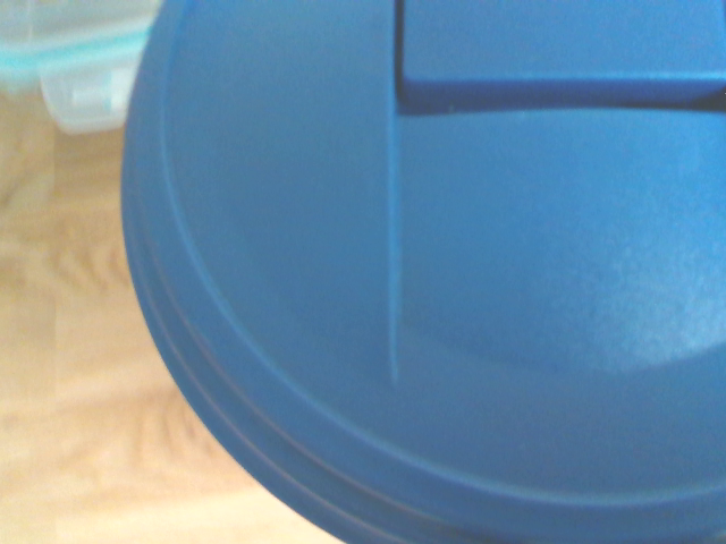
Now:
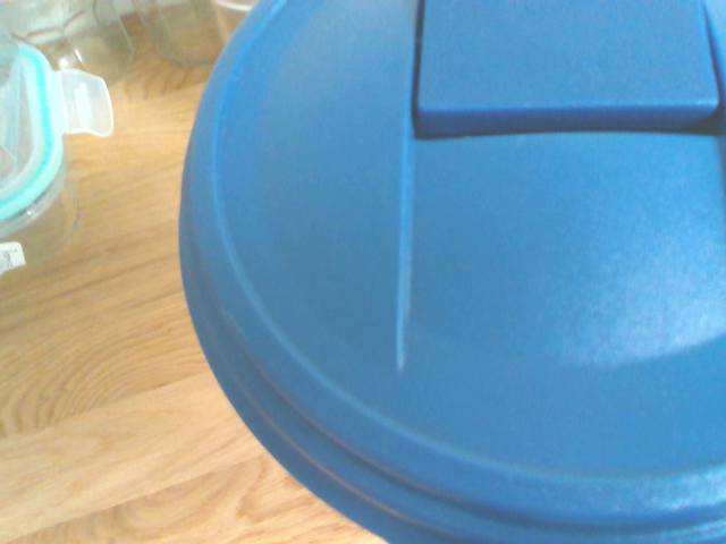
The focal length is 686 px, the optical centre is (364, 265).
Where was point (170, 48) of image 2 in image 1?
out of view
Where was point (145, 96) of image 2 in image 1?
out of view
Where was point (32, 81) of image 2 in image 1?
out of view
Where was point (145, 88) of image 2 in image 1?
out of view
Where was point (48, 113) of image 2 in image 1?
out of view
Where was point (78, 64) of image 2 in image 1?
out of view
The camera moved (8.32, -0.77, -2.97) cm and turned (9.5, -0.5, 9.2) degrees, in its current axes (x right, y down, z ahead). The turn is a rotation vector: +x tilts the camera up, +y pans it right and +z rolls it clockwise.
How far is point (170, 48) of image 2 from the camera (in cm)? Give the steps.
Same point in image 1: out of view, so can't triangulate
Depth ~ 44.0 cm
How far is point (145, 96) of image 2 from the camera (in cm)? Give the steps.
Same point in image 1: out of view, so can't triangulate
Depth ~ 43.6 cm
